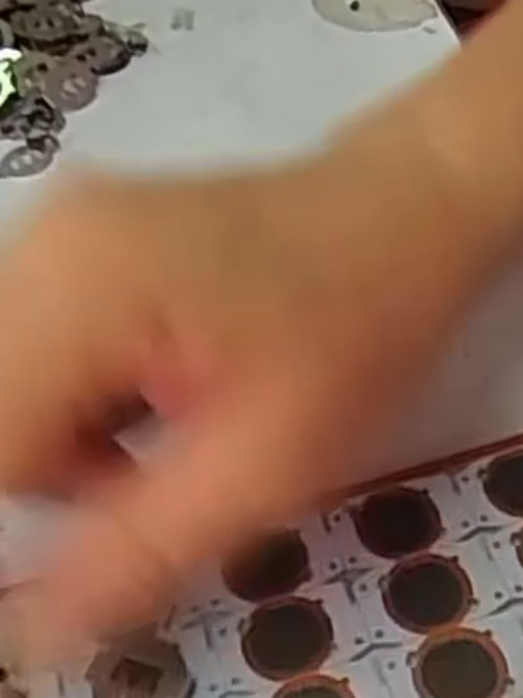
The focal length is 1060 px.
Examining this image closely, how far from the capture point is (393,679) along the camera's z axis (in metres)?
0.209

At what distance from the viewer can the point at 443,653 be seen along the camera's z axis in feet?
0.693

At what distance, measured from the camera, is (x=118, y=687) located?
0.689 ft

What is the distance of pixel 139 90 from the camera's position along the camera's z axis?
36.8 cm

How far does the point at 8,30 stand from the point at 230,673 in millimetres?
253

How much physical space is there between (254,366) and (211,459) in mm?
18

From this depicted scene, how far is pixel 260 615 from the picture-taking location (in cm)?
22.1

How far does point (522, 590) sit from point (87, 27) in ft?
0.859

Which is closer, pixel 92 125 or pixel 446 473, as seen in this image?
pixel 446 473

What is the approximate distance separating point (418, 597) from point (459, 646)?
1.4 cm

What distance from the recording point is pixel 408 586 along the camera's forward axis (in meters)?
0.222

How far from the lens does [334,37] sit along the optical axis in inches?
14.83

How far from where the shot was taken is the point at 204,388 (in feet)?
0.591

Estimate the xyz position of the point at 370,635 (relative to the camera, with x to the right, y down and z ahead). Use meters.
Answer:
(0.022, 0.058, 0.216)

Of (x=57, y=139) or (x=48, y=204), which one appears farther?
(x=57, y=139)

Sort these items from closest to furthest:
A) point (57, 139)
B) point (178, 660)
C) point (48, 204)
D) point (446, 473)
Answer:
point (48, 204)
point (178, 660)
point (446, 473)
point (57, 139)

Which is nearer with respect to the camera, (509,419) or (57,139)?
(509,419)

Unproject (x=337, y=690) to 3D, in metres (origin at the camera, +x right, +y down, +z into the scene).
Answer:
(0.015, 0.067, 0.209)

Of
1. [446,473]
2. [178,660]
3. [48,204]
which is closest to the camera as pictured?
[48,204]

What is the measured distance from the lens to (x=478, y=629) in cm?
21.4

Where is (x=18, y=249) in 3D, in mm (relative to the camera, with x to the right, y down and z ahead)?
(-41, -17, 183)

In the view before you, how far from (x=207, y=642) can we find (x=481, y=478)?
0.230ft

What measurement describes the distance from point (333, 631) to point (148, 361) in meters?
0.076
